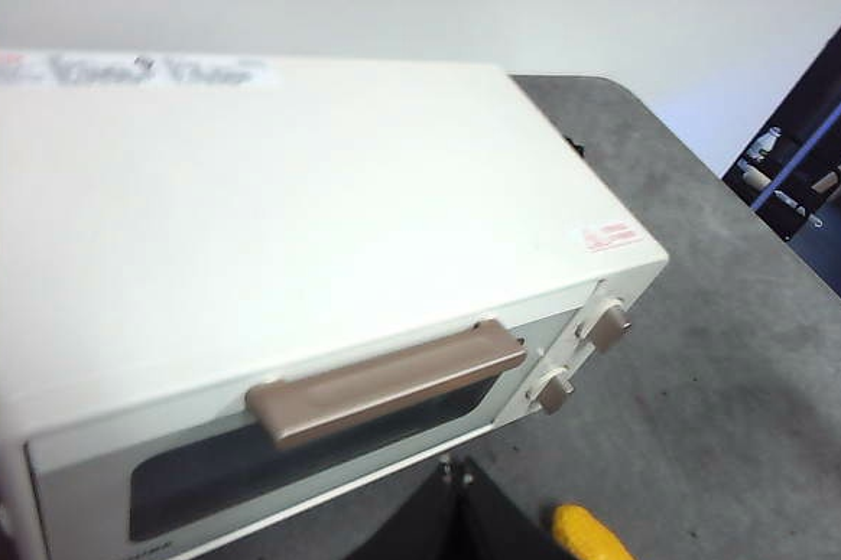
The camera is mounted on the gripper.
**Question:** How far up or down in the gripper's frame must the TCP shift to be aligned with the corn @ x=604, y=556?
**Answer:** down by 22.9 centimetres

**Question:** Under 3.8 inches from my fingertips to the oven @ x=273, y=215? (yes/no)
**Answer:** no

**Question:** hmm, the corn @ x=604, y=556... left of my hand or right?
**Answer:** right

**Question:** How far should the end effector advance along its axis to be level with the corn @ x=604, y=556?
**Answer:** approx. 27.6 centimetres

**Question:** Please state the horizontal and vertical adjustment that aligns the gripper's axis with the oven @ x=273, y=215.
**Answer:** left by 8.7 centimetres / up by 2.1 centimetres

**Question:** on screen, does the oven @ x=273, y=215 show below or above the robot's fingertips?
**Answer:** above

